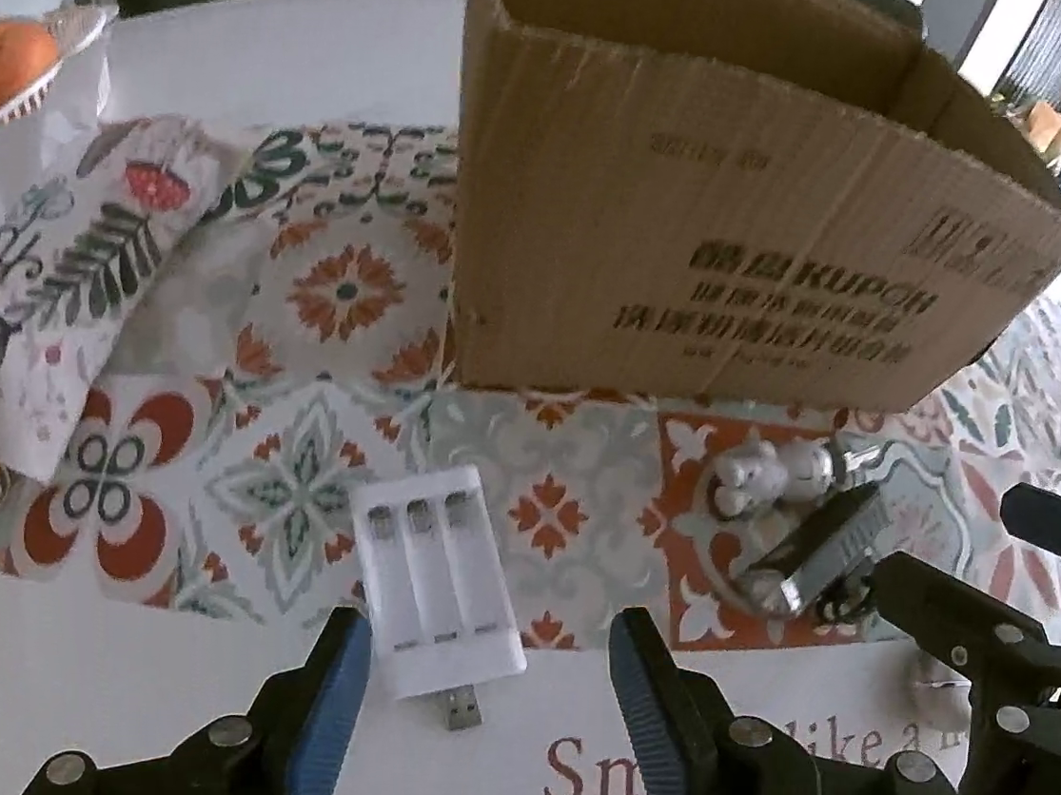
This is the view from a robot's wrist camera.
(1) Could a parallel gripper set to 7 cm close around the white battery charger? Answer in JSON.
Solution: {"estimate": true}
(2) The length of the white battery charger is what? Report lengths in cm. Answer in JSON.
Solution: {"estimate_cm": 7.5}
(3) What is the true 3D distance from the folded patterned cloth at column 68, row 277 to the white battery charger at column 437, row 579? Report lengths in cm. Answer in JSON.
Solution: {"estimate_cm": 19.8}
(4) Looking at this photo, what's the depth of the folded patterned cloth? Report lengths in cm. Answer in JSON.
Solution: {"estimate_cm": 18.8}
